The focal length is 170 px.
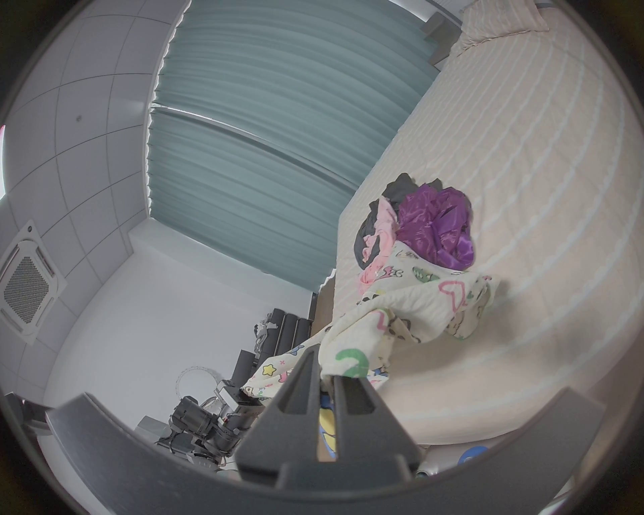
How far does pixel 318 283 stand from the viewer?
2477 millimetres

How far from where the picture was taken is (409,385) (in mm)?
292

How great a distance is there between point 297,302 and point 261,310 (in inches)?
19.72

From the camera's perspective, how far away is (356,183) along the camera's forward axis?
1.529 meters

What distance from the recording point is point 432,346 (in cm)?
29.3

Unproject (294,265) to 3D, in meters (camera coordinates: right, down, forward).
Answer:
(-0.359, 0.107, 2.288)

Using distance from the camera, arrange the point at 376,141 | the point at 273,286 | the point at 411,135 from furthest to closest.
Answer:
the point at 273,286 > the point at 376,141 > the point at 411,135

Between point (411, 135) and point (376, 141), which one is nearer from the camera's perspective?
point (411, 135)

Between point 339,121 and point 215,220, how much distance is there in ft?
5.779

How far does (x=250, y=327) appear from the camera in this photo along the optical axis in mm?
2124

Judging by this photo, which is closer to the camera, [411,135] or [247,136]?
[411,135]

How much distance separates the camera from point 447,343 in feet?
0.871

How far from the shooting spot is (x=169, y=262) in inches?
71.59

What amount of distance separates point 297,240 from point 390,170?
139.0cm

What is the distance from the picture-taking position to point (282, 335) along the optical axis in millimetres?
1912

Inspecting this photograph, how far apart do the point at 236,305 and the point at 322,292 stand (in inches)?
48.50

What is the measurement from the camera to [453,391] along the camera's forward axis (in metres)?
0.205

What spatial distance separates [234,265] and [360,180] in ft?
6.183

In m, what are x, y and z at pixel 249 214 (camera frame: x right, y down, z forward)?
(-0.819, -0.490, 1.849)

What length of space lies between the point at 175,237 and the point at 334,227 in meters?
2.205

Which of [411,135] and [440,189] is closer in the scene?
[440,189]

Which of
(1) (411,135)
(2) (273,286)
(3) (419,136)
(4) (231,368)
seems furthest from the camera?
(2) (273,286)

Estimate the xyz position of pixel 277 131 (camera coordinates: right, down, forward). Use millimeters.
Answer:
(-386, -1098, 1287)
